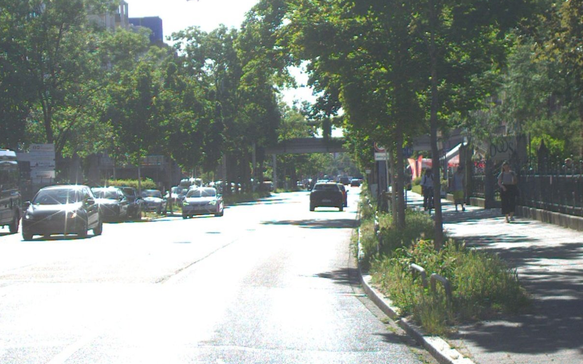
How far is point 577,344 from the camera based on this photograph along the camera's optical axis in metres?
14.8

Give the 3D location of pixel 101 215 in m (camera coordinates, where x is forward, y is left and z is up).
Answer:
(46.08, 5.24, -0.93)

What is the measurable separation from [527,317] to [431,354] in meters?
2.01

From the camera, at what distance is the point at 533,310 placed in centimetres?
1747

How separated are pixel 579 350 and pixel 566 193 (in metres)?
30.7

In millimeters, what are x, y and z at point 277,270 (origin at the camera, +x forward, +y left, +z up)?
(29121, 254, -1531)

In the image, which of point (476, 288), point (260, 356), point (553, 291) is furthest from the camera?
point (553, 291)

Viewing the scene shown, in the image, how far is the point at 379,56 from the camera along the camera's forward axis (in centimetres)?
3626

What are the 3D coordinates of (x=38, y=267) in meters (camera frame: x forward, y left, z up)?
(29.84, 4.53, -1.52)

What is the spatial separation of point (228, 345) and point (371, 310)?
489cm

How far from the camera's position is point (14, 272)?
2811cm

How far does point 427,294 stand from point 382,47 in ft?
55.8

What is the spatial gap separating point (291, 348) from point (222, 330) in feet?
6.89

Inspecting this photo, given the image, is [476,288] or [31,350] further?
[476,288]

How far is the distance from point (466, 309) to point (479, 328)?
1.31ft

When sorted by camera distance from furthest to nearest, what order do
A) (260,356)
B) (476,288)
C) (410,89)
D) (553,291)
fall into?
(410,89) → (553,291) → (476,288) → (260,356)

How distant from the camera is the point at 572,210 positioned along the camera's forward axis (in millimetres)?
43564

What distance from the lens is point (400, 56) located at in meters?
35.5

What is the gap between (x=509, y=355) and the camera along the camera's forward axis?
1436cm

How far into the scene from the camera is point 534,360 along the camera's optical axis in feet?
45.3

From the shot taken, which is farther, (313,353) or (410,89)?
(410,89)

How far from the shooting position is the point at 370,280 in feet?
91.8
